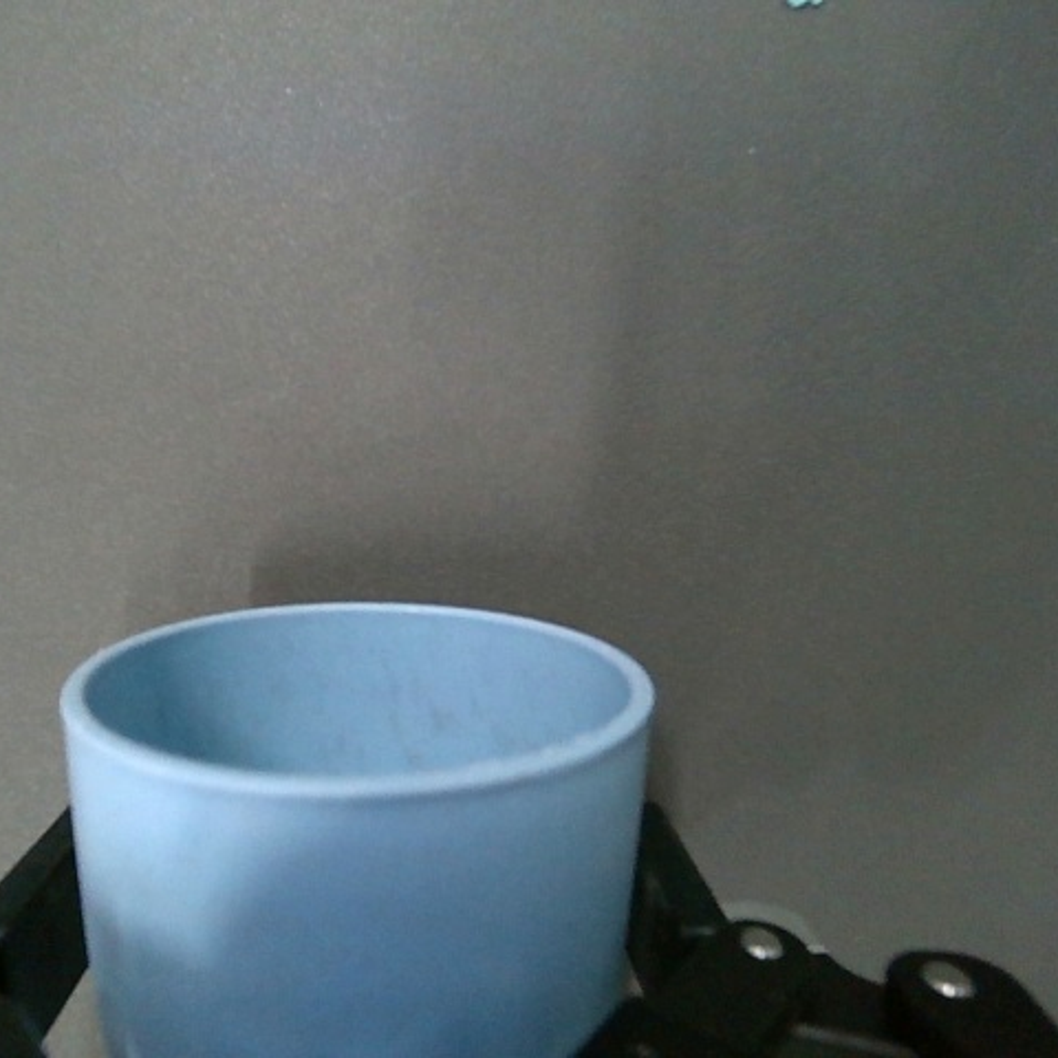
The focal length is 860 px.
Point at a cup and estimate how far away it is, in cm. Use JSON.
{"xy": [358, 814], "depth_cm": 9.1}
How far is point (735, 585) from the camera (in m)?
0.153
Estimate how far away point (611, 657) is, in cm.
13.7
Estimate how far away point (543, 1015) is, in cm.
10.4
